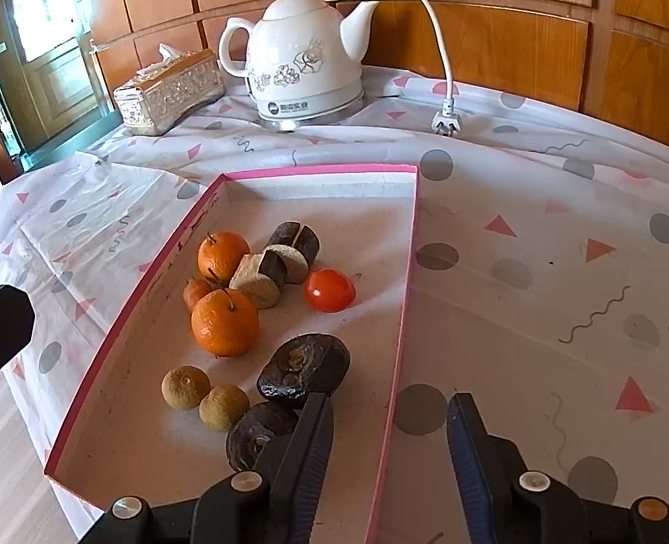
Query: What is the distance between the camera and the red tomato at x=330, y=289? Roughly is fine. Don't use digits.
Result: Ten inches.
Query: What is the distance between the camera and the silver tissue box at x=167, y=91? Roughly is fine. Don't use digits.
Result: Twenty-three inches.
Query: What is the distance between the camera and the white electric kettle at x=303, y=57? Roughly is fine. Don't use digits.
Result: Seventeen inches.
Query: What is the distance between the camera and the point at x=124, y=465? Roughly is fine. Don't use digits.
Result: Eight inches.
